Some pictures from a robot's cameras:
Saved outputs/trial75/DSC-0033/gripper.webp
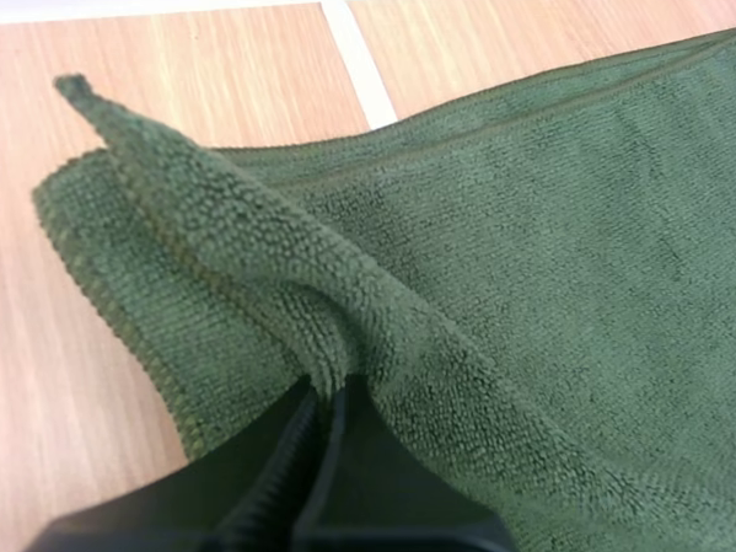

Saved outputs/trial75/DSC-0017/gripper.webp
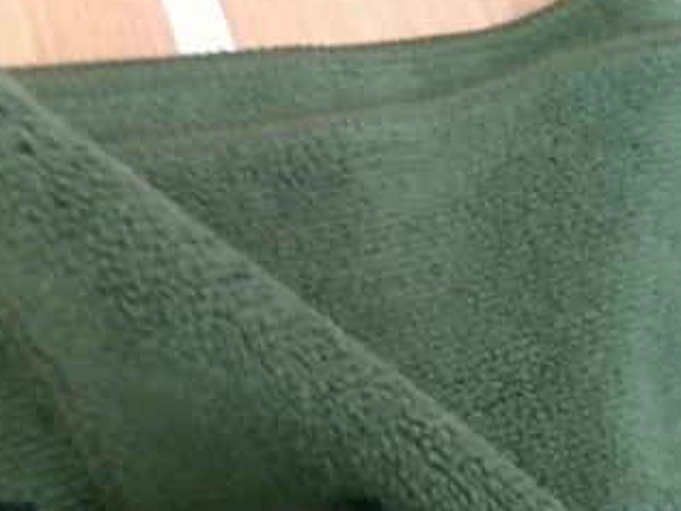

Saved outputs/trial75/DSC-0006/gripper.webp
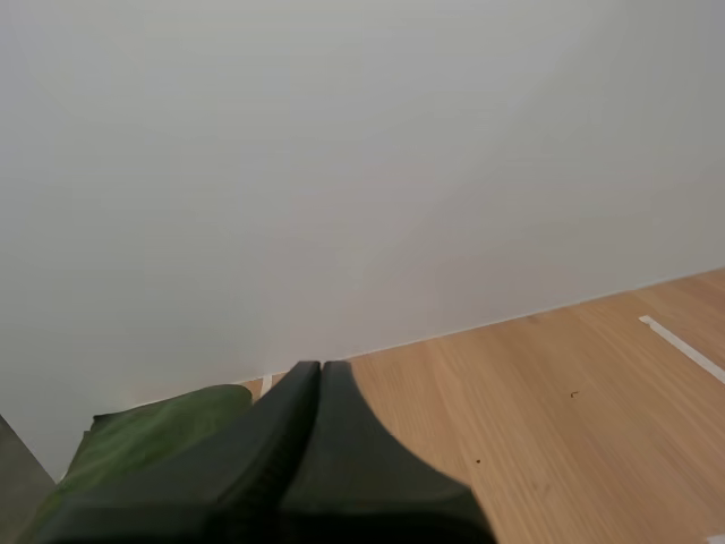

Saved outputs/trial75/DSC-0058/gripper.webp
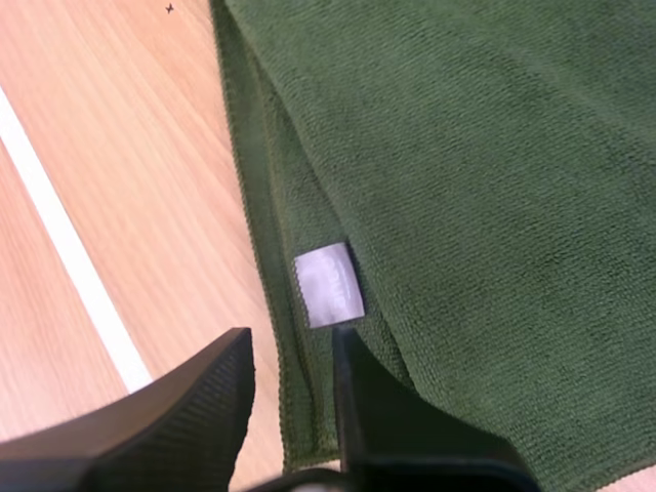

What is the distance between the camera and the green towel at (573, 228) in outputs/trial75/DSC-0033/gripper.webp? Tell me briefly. About 0.183 metres from the camera.
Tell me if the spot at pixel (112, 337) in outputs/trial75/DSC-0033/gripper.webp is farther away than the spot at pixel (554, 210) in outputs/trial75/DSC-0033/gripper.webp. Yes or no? No
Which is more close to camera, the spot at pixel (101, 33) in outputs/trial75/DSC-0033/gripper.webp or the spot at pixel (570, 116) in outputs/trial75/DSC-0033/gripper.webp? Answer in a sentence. The spot at pixel (101, 33) in outputs/trial75/DSC-0033/gripper.webp is in front.
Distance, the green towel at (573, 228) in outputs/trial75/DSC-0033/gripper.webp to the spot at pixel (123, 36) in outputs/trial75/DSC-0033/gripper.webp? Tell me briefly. Looks like 0.176 metres.
